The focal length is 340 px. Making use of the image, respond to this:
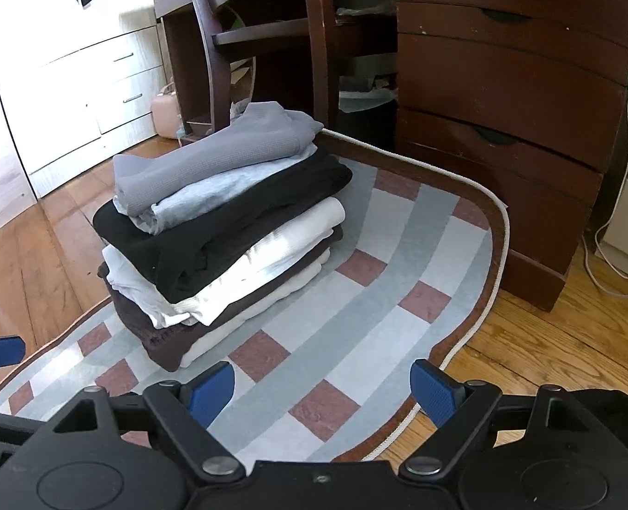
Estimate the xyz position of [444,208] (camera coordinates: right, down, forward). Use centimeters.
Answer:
(21.3, -7.9, 53.3)

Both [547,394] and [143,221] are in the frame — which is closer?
[547,394]

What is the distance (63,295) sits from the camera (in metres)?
0.64

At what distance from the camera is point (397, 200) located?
56.5 cm

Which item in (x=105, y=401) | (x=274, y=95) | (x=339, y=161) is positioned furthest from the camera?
(x=274, y=95)

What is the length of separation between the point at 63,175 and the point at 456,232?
1568mm

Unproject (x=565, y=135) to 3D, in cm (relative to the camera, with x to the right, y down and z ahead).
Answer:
(35.0, -17.9, 36.9)

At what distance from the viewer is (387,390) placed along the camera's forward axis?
44.5 centimetres

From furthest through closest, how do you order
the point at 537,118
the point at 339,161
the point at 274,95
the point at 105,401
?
the point at 274,95, the point at 339,161, the point at 537,118, the point at 105,401

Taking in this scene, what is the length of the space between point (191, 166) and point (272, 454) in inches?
14.85

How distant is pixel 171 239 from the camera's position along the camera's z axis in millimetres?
388

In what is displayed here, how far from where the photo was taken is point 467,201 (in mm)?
508

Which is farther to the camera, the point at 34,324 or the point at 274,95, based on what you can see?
the point at 274,95

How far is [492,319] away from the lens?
518 mm

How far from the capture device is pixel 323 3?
17.30 inches

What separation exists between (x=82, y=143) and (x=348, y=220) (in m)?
1.34

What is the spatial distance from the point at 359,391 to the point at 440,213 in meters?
0.31

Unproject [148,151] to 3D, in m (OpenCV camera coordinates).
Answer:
(-0.678, -0.438, 1.260)

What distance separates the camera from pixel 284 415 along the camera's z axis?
0.42 metres

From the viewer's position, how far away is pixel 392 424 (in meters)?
0.41

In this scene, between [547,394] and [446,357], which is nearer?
[547,394]

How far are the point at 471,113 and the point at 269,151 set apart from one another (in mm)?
312

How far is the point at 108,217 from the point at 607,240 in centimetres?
98.3
